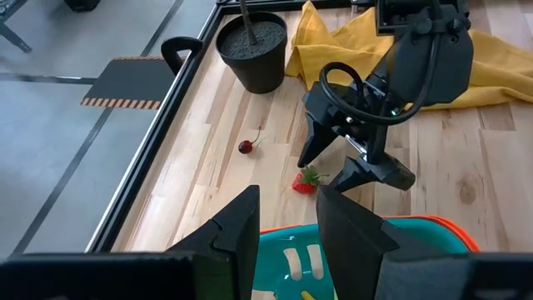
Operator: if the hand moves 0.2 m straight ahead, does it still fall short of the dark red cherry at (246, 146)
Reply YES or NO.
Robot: YES
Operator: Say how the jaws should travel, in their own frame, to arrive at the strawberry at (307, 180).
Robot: right: 0.042 m / down: 0.104 m / forward: 0.232 m
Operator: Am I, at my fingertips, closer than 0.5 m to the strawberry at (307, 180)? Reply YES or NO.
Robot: YES
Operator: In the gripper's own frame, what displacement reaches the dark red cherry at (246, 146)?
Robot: left: 0.046 m / down: 0.082 m / forward: 0.309 m
